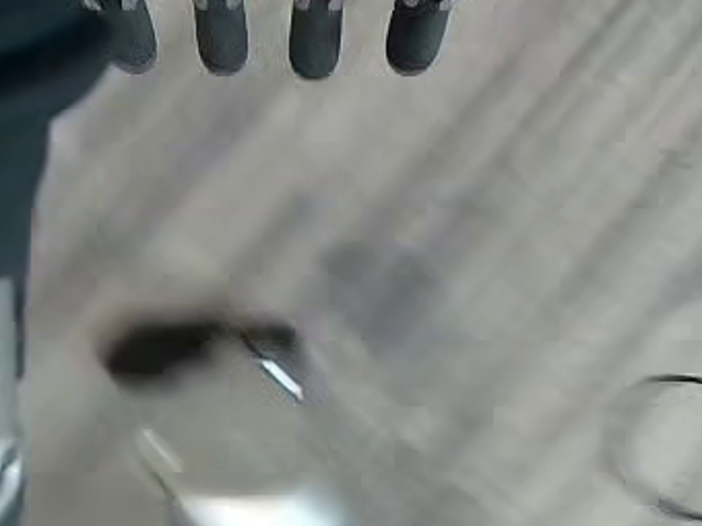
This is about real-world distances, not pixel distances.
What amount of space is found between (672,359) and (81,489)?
54.8 centimetres

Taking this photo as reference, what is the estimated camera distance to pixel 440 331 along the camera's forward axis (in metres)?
0.62

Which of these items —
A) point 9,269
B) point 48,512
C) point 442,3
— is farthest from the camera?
point 48,512

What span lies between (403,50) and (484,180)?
438 mm

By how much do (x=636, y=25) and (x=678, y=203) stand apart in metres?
0.16

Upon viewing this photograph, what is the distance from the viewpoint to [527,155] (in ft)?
2.02

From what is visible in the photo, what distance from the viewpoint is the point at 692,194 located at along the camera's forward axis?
24.70 inches

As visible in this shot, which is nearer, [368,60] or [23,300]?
[23,300]

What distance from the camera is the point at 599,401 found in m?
0.64

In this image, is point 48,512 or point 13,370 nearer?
point 13,370

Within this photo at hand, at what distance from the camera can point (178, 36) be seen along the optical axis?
58.3 cm

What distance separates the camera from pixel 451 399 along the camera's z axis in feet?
2.04

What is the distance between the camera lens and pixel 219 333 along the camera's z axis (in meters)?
0.60

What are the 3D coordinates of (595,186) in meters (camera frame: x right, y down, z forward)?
(0.218, -0.071, 0.621)

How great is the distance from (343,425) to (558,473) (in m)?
0.20

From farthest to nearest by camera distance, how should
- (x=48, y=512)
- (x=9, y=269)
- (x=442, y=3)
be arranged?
1. (x=48, y=512)
2. (x=442, y=3)
3. (x=9, y=269)

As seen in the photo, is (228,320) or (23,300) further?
(228,320)

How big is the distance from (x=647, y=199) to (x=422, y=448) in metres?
0.30

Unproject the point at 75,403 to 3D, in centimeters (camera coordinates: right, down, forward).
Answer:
(-25.7, 13.1, 59.3)

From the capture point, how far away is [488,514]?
2.077 ft

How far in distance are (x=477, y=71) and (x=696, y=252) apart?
253 millimetres

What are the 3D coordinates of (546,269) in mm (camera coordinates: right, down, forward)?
(174, 4, 623)

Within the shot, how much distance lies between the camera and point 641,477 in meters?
0.65
